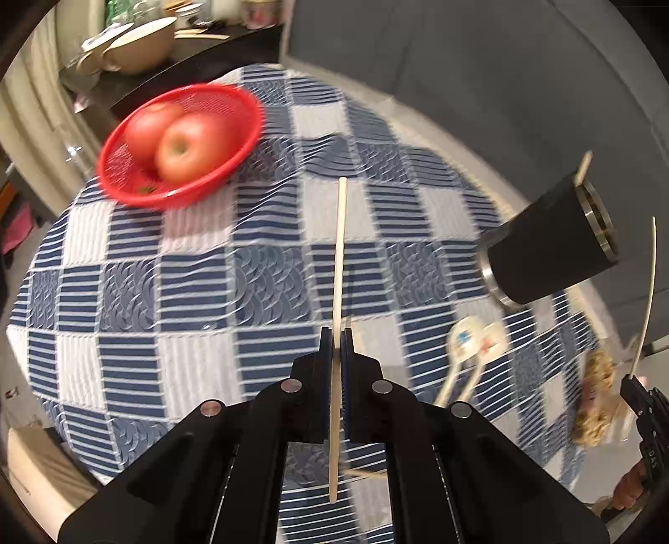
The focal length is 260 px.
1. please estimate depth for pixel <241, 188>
24 cm
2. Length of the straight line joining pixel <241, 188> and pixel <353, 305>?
16 cm
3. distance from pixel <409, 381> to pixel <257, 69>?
48 cm
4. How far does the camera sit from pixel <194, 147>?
17 cm
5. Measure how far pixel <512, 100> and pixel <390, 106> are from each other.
21 cm
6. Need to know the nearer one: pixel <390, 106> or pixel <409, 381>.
Pixel <409, 381>
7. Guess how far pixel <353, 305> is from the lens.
23 cm
